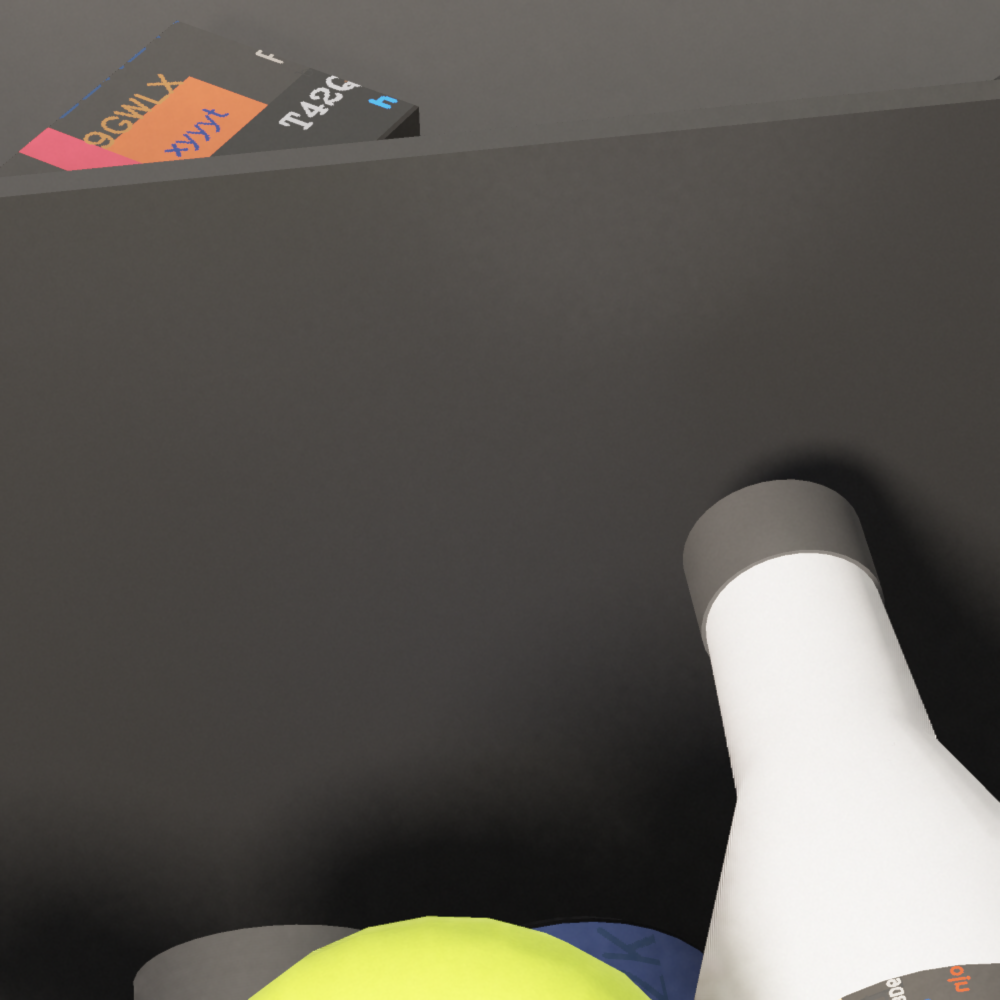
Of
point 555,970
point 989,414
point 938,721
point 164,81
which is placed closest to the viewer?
point 555,970

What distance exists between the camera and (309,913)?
0.63 m

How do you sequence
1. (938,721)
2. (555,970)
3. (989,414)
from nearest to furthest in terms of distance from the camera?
(555,970) → (989,414) → (938,721)

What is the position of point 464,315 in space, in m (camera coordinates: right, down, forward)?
(-0.006, -0.030, 0.534)

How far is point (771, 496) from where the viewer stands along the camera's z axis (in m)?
0.53

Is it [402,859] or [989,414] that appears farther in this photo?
[402,859]

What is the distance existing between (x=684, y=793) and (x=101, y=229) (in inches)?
6.81

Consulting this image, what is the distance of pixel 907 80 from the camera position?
35.46 inches

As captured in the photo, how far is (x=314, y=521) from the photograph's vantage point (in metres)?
0.56

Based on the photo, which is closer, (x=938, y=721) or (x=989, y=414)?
(x=989, y=414)

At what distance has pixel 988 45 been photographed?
912 millimetres

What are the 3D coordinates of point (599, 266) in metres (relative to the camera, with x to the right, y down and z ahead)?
(0.016, -0.038, 0.531)

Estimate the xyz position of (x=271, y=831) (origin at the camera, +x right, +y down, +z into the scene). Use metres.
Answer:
(-0.042, 0.061, 0.610)

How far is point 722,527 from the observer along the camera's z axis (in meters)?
0.53

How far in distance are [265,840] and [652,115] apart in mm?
169

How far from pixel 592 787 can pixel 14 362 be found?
0.488ft

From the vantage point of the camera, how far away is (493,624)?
58.2 cm

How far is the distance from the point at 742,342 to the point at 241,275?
0.279 feet

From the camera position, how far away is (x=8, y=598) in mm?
562

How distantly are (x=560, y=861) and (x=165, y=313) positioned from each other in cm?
15.5

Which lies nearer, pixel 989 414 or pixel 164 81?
pixel 989 414

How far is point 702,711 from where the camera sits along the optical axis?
0.60 m

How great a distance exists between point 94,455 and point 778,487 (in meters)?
0.11
